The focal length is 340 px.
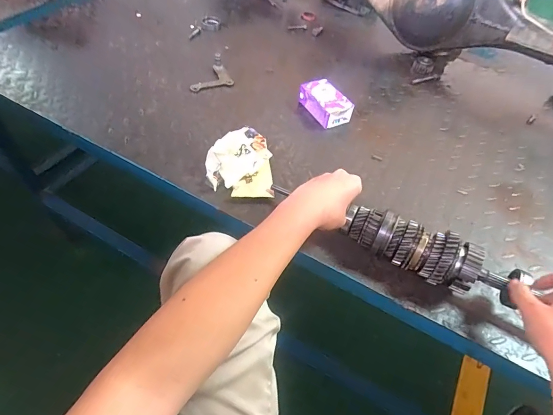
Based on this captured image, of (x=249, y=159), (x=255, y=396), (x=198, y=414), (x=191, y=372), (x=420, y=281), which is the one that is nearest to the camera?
(x=191, y=372)

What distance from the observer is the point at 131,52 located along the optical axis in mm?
818

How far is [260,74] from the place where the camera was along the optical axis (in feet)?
2.664

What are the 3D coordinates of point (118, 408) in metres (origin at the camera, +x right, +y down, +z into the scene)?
(-0.119, 0.151, 0.258)

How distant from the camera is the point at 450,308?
1.553 feet

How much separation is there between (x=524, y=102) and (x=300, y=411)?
88.4cm

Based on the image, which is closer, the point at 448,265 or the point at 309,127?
the point at 448,265

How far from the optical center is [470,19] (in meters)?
0.763

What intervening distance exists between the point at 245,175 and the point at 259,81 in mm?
313

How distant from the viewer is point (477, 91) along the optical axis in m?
0.829

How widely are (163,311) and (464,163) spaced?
2.019ft

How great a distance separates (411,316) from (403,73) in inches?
24.59

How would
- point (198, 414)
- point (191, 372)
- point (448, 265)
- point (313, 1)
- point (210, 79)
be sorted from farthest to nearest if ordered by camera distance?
point (313, 1) > point (210, 79) > point (448, 265) > point (198, 414) > point (191, 372)

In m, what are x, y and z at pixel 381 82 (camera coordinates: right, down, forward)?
(0.251, -0.298, 0.820)

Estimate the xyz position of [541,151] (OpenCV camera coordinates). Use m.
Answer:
(0.547, -0.116, 0.709)

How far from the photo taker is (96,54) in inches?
31.88

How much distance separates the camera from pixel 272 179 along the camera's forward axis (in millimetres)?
588

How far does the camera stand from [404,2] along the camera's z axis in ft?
2.557

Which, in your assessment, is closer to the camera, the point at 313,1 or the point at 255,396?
the point at 255,396

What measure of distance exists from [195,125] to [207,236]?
1.080ft

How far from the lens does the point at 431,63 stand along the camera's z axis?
2.806ft

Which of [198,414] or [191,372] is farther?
[198,414]

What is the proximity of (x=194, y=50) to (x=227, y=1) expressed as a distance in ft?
0.991
